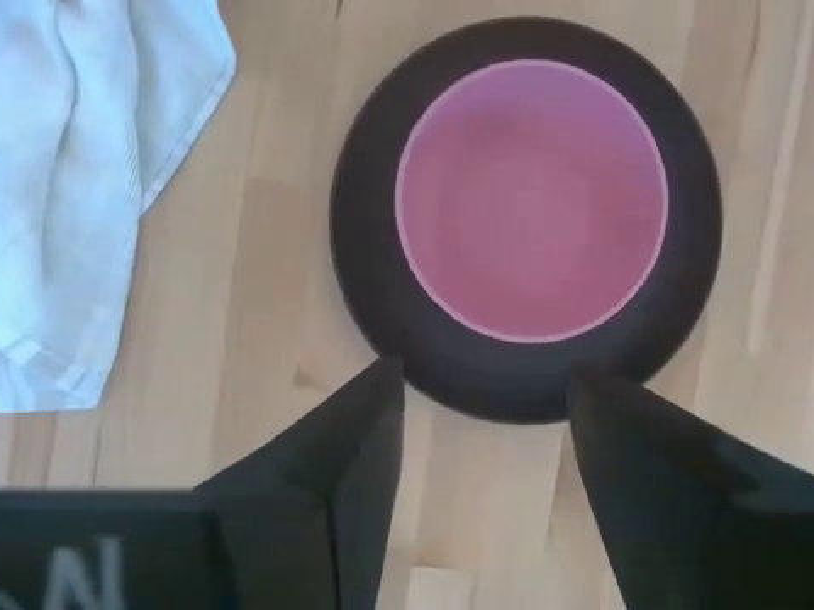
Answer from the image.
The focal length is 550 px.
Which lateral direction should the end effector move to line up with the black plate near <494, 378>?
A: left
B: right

B

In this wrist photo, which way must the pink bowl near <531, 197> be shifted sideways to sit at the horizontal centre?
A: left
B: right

A

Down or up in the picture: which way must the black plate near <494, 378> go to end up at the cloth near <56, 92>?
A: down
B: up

B

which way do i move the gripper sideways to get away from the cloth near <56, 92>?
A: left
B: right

B

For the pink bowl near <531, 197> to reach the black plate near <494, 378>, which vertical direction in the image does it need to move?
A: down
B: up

A

